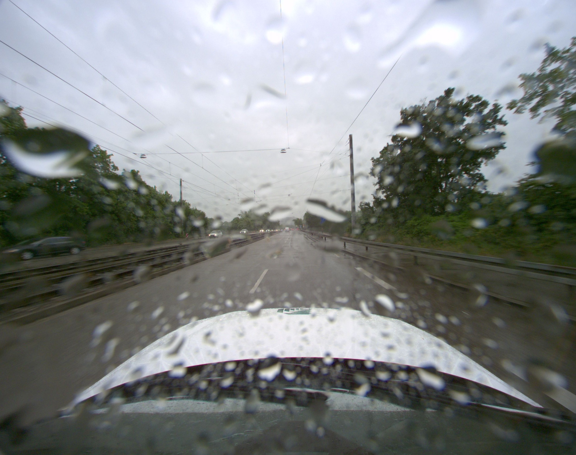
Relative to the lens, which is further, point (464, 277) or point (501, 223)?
point (501, 223)

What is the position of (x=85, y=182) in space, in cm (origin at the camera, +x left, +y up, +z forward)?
(2273, 481, 2370)

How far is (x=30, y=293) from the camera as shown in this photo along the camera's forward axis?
5.13 meters

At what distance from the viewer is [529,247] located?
7.25 meters

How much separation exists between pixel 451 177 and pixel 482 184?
223cm

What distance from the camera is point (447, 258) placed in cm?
623

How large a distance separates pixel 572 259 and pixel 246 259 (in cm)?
1124

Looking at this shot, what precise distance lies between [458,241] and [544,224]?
3.22m

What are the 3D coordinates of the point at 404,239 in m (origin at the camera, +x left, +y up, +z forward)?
(-7.44, -0.86, 14.28)

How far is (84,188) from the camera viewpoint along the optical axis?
2329 centimetres

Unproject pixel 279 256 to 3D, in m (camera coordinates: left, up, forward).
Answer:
(0.65, -1.60, 11.41)

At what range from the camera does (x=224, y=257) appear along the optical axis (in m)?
11.3

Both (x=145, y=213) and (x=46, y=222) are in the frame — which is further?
(x=145, y=213)

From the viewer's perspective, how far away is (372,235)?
19.3m

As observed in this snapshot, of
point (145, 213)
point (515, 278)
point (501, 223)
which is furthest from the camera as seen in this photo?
point (145, 213)

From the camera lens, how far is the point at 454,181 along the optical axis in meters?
16.0

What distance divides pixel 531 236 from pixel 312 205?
69.7ft

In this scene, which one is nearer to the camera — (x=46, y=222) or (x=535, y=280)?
(x=535, y=280)

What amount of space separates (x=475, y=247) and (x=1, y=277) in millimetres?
16588

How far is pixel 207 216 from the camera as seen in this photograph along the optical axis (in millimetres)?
57878

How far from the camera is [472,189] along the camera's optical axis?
13898 millimetres

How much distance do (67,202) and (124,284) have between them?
24.1 m

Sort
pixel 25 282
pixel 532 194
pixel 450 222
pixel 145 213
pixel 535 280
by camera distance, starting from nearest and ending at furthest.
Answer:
pixel 535 280, pixel 25 282, pixel 532 194, pixel 450 222, pixel 145 213
